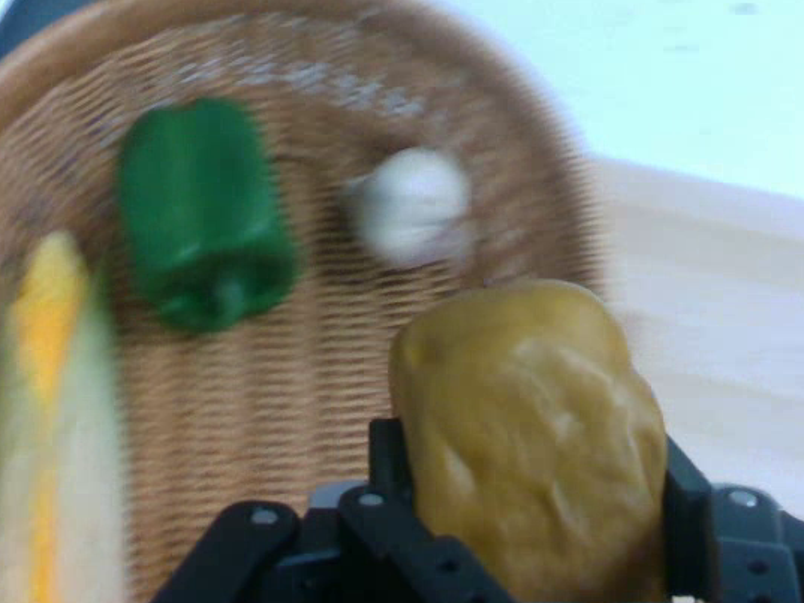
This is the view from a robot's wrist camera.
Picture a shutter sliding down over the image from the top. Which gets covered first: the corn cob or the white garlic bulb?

the white garlic bulb

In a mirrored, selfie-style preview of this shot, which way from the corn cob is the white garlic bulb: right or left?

left

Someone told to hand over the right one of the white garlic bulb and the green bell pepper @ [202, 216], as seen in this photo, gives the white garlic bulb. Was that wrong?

no

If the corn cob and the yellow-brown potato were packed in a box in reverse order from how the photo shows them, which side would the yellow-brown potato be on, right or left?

left

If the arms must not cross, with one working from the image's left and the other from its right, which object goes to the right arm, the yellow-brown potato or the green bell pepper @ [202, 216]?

the yellow-brown potato

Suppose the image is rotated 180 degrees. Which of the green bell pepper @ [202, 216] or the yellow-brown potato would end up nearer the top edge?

the yellow-brown potato

